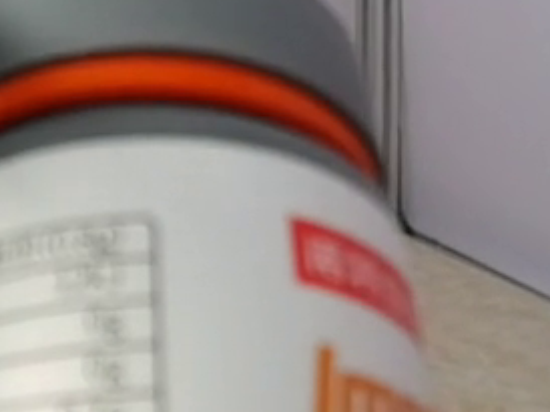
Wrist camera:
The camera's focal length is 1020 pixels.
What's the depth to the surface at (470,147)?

91.4 cm

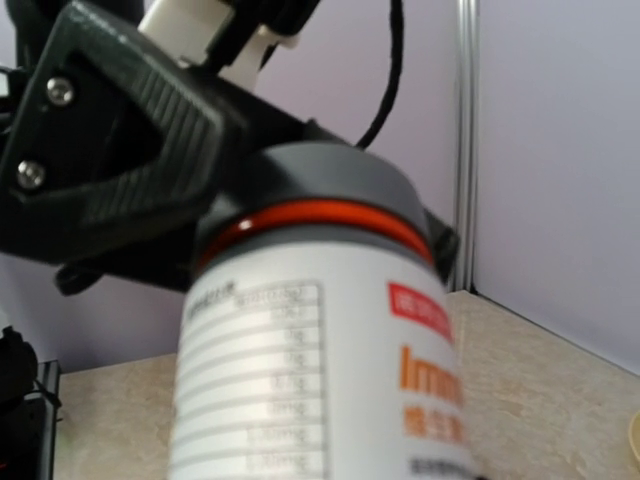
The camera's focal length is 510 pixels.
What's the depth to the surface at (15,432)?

47.6 cm

